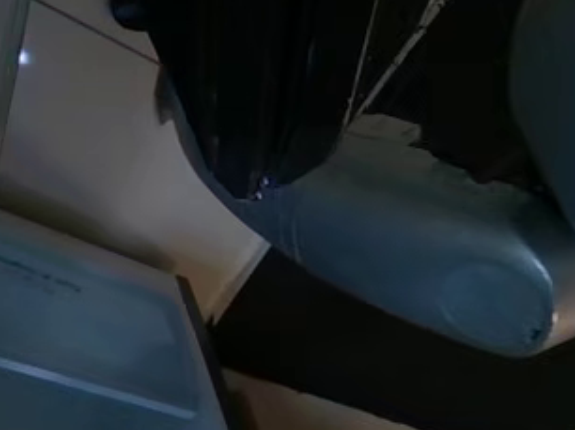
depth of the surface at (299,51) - 3 inches
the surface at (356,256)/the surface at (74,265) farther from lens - the surface at (74,265)
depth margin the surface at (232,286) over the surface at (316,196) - 23 inches
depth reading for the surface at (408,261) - 17 inches
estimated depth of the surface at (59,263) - 34 inches
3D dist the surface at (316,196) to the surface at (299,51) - 15 inches
